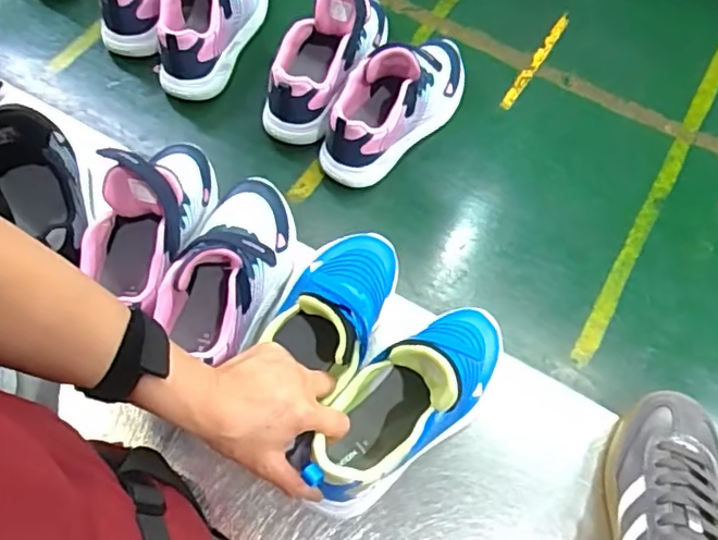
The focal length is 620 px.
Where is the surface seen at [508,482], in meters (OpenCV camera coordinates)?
(0.132, 0.188, 0.551)

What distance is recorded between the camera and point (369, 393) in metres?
0.545

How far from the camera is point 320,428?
1.547 ft

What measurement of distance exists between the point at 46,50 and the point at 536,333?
0.700m

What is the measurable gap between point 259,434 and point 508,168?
44.3cm

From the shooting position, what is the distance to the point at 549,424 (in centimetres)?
57.4

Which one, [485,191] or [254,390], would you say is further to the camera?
[485,191]

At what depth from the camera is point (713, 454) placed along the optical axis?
1.703 ft

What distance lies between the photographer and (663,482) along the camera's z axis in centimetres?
48.5

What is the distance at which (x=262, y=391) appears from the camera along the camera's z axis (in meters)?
0.463

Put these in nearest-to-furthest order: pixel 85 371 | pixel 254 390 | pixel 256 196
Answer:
pixel 85 371 < pixel 254 390 < pixel 256 196

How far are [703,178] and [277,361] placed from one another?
56.0 centimetres

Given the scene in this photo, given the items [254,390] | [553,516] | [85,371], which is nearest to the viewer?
[85,371]

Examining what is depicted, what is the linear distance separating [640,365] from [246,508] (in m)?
0.404

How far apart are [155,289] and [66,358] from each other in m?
0.150

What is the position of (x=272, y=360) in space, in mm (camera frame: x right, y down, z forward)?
(-67, 70, 483)

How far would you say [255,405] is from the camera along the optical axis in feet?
1.494

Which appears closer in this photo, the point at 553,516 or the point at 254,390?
the point at 254,390

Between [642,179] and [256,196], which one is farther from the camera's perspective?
[642,179]

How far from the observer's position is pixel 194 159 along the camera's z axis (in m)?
0.626

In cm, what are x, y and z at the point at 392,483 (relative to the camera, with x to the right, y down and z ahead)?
(2.8, 18.2, 53.0)

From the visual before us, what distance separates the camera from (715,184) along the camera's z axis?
72.8 cm

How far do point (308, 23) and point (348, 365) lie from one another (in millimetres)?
413
